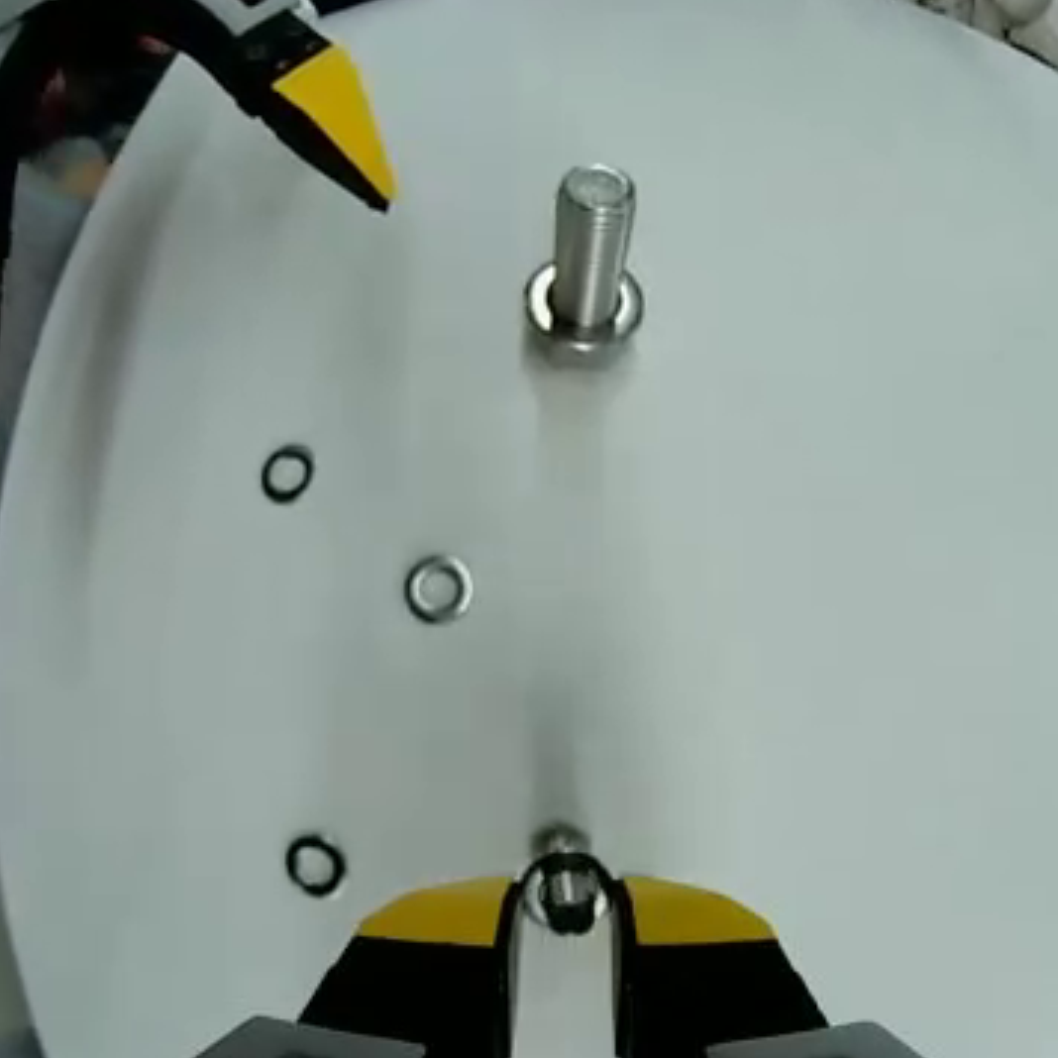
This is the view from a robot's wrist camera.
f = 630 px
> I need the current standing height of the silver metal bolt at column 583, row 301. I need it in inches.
2.7 inches
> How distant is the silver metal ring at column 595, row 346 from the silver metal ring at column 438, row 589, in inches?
3.4 inches
